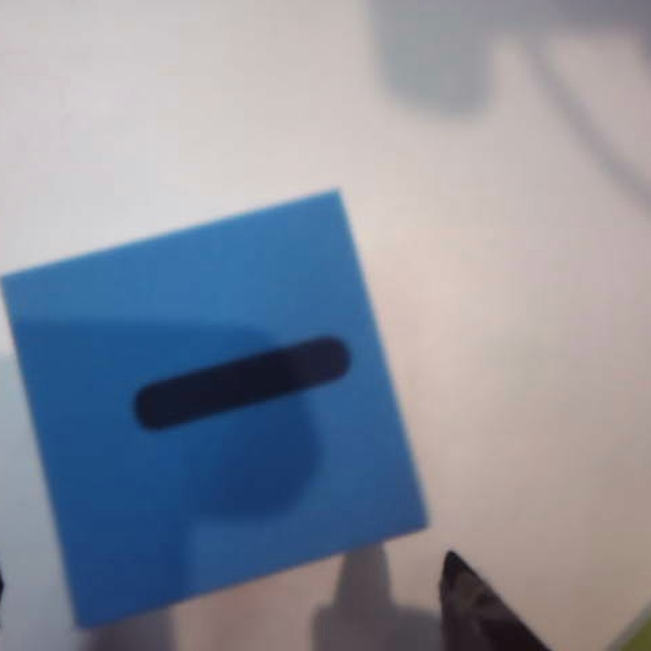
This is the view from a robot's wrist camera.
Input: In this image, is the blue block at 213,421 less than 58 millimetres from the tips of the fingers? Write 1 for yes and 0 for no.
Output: 1
